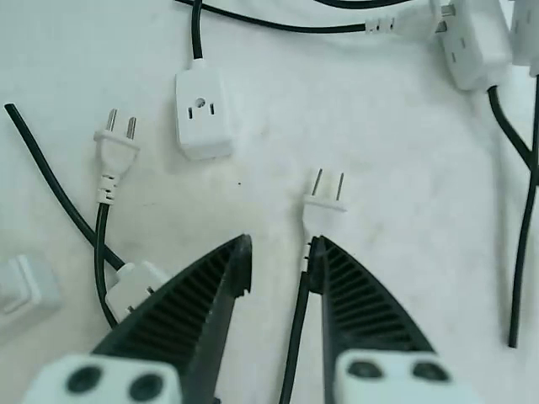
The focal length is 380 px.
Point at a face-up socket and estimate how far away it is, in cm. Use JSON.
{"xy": [203, 114], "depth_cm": 20.6}
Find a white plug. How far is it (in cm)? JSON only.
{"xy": [408, 22], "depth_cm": 21.5}
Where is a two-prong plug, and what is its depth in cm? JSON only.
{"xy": [326, 204], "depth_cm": 20.1}
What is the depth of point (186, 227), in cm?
20.7
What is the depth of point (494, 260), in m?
0.189
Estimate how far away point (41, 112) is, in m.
0.239
